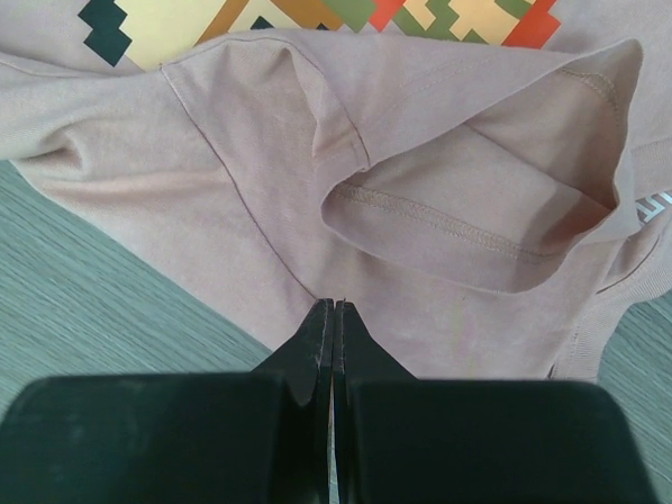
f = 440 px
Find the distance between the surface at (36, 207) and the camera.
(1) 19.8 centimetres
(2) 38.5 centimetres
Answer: (1) 19.8 centimetres
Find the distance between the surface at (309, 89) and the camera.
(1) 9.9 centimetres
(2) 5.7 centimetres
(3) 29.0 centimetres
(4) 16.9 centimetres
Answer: (4) 16.9 centimetres
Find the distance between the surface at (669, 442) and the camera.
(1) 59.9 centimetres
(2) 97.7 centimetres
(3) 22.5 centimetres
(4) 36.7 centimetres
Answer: (3) 22.5 centimetres
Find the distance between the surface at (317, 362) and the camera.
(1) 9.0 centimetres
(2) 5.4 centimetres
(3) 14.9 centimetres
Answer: (1) 9.0 centimetres
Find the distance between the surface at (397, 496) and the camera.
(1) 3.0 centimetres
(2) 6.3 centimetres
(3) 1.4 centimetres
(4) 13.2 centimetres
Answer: (1) 3.0 centimetres
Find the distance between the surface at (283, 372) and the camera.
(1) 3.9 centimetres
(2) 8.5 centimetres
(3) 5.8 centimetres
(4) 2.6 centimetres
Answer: (2) 8.5 centimetres
